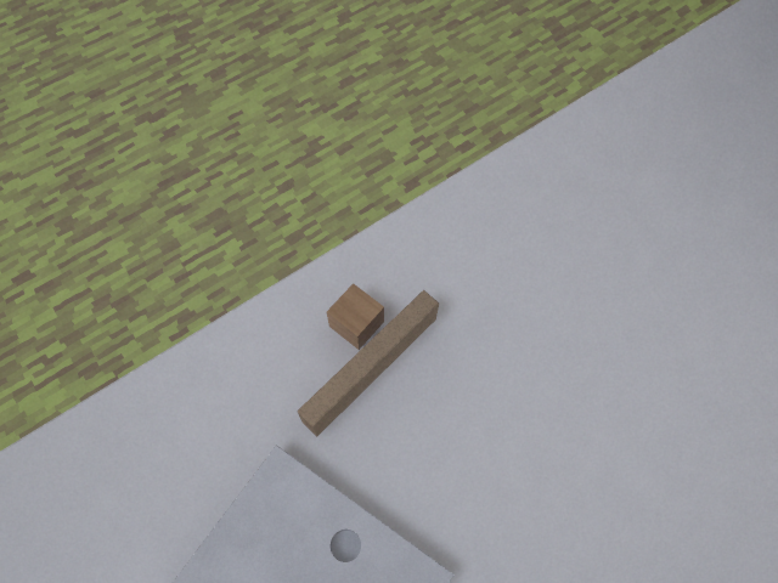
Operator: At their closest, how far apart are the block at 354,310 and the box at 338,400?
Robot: 0.8 centimetres
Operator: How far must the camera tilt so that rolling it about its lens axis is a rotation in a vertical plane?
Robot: 66 degrees
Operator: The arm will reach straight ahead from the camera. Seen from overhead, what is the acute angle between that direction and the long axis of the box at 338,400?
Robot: 43 degrees
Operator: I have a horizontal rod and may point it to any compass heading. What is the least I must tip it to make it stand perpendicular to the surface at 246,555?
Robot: 90 degrees
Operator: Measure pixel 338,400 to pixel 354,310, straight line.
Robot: 5.7 centimetres
